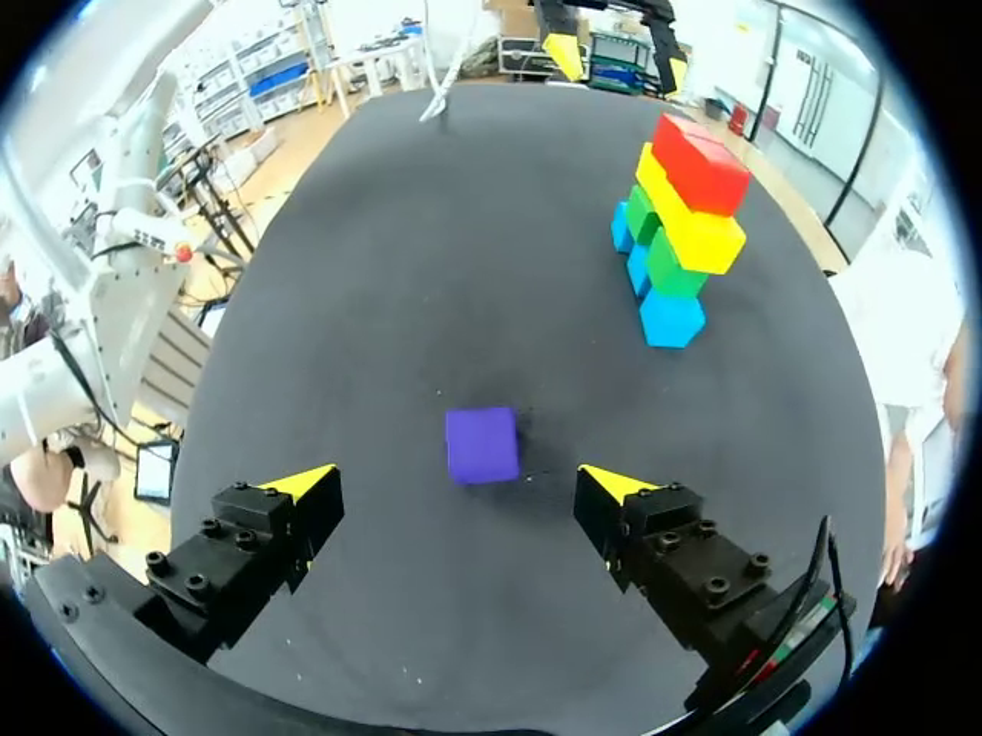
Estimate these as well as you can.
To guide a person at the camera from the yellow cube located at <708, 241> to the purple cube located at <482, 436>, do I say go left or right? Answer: left
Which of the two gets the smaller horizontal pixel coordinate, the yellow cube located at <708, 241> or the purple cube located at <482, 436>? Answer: the purple cube
